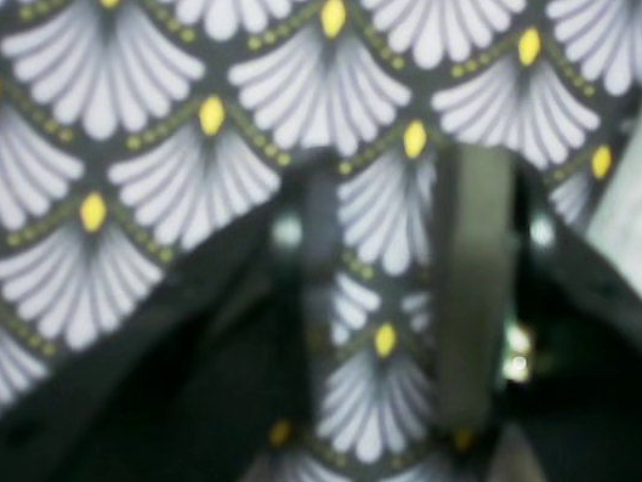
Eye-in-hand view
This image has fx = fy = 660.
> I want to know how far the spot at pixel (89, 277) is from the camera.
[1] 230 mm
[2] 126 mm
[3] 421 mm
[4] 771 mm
[2]
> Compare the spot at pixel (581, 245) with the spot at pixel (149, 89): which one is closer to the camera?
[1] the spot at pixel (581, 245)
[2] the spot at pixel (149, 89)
[1]
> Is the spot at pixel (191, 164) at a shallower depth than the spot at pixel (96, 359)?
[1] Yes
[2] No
[2]
